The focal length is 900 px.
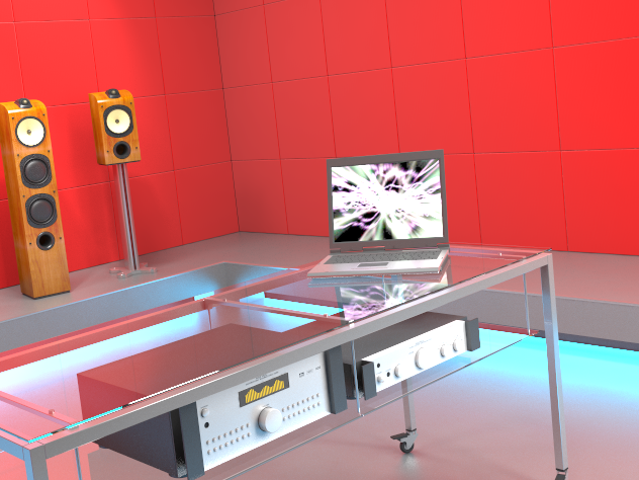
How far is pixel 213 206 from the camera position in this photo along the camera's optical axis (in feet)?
20.0

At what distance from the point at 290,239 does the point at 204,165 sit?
83 centimetres

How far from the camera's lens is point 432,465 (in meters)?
2.83

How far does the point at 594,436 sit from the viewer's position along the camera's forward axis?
294cm

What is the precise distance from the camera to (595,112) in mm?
4291

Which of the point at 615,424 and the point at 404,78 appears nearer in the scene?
the point at 615,424

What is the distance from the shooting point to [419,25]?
4.88 m

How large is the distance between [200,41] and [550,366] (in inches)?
161

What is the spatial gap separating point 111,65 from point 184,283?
1.51 m

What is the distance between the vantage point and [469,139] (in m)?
4.80

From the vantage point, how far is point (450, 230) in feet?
16.4

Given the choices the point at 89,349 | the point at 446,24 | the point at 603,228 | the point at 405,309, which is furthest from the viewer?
the point at 446,24

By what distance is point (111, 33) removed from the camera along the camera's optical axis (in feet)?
17.9

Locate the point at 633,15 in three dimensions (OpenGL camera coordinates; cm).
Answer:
(140, 100, -407)

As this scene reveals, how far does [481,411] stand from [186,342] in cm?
165

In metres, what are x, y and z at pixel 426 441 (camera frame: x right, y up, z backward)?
(0.35, -0.66, -3.01)

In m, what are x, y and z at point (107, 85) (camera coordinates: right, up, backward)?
(-1.31, 0.96, -5.45)

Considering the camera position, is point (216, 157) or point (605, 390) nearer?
point (605, 390)

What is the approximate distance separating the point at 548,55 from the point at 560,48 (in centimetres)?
7

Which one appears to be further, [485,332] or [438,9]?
[438,9]

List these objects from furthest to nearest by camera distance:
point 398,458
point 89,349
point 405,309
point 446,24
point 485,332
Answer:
point 446,24 > point 398,458 > point 485,332 > point 405,309 > point 89,349

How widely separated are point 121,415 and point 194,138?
4.59 m

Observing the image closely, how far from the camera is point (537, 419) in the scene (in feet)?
10.2
